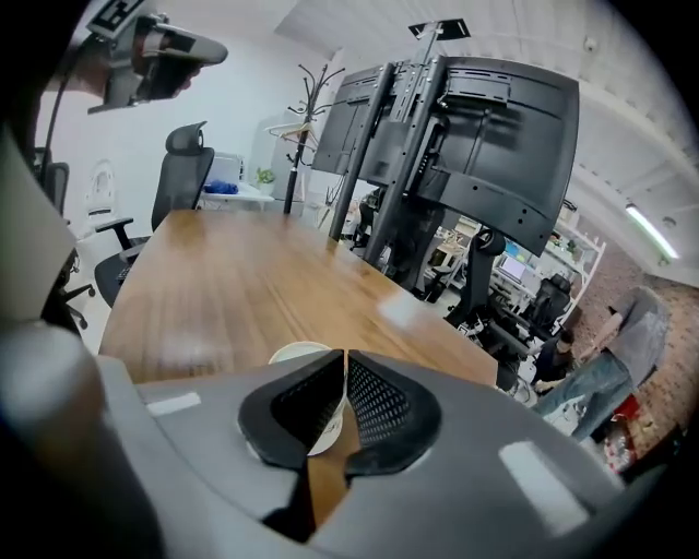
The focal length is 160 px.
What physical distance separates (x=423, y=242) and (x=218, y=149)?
212.7 centimetres

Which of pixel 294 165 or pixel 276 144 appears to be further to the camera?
pixel 276 144

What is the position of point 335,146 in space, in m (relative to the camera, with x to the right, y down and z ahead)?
(-0.075, -0.649, 0.713)

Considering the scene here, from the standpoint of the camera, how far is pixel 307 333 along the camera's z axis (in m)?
0.213

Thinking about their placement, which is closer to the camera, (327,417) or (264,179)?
(327,417)

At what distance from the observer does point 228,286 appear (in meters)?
0.234

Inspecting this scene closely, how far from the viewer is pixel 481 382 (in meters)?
0.205

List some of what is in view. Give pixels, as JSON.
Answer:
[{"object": "black display stand", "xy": [471, 120]}]

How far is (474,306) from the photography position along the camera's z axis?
2.690 feet

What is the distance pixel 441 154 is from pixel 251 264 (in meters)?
0.620

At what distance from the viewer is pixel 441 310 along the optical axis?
6.124 ft

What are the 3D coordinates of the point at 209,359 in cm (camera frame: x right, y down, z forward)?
(-15.1, 9.2, 13.0)

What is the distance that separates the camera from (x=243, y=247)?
0.360 m

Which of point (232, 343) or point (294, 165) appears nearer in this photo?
point (232, 343)

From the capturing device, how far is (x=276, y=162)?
118.8 centimetres

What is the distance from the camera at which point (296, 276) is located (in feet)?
1.074

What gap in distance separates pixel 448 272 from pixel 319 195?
177.5 cm

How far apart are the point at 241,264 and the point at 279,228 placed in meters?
0.298
